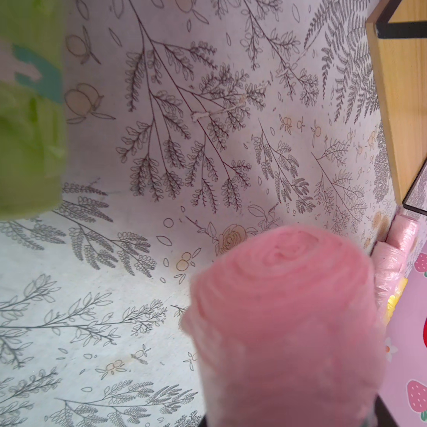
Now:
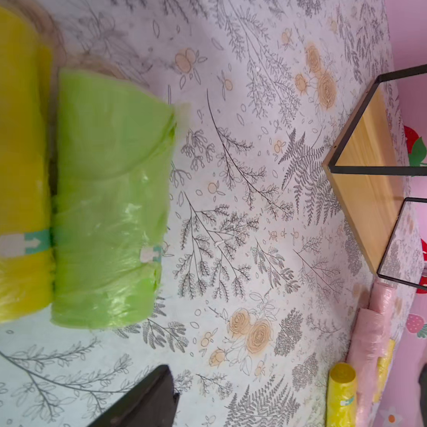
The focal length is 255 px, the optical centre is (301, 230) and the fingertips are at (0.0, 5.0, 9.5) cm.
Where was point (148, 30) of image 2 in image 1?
out of view
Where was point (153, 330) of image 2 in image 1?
[90, 242]
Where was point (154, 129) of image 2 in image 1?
out of view
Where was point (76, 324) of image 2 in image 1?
out of view
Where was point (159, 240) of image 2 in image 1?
[37, 43]
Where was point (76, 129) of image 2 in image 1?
out of view
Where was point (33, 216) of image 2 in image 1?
out of view
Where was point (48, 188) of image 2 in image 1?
out of view
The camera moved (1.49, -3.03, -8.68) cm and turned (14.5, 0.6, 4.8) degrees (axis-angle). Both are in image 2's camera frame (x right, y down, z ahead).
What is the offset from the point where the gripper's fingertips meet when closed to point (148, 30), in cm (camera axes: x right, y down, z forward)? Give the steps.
In image 1: out of view, so can't triangulate
Depth by eye ≈ 18.2 cm
Right of the camera ≈ -11.0 cm
Down from the camera ≈ -13.4 cm
From the fingertips = (right, down, depth) - fingertips = (-11.0, -13.4, 18.2) - (0.0, 5.0, 9.5) = (-11.0, -18.4, 8.7) cm
Between the fingers? no
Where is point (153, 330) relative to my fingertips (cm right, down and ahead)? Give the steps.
In image 1: (90, 242)
Lens distortion: small
With the camera's turn undone = (90, 242) rotated by (-14.5, -0.6, -4.8) degrees = (78, 329)
Parallax in x = 78 - 153 = -75 px
Pixels from centre = 78 - 301 = -223 px
Depth = (focal length × move right - pixels from centre × move ahead) / parallax = (255 × 1.49 - (-223) × (-8.68)) / (-75) = (379.95 - 1935.64) / (-75) = -1555.69 / (-75) = 20.7 cm
Right of the camera ≈ -12.0 cm
Down from the camera ≈ 7.6 cm
From the fingertips = (right, down, depth) - fingertips = (-12.0, 7.6, 20.7) - (0.0, 5.0, 9.5) = (-12.0, 2.6, 11.2) cm
Between the fingers? no
